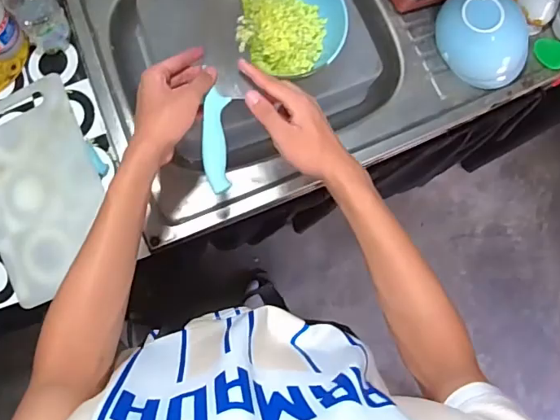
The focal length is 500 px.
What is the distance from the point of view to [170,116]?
51.5 centimetres

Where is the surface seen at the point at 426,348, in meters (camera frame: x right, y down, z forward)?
(0.149, 0.142, 0.480)

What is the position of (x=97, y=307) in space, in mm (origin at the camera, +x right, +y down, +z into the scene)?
(-170, 95, 446)

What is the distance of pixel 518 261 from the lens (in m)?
1.728

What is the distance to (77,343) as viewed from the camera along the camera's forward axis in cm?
42.2

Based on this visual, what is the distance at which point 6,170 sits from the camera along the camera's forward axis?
2.304ft

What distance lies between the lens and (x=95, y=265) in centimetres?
45.4

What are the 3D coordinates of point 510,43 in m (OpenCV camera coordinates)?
(0.413, -0.277, 0.781)

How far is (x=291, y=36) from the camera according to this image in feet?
2.256

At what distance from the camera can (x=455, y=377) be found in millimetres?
459

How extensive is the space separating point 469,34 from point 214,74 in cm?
49.7

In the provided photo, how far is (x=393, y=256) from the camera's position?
511 millimetres

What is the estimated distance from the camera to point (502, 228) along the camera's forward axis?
67.86 inches

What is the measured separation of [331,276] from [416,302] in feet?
3.980
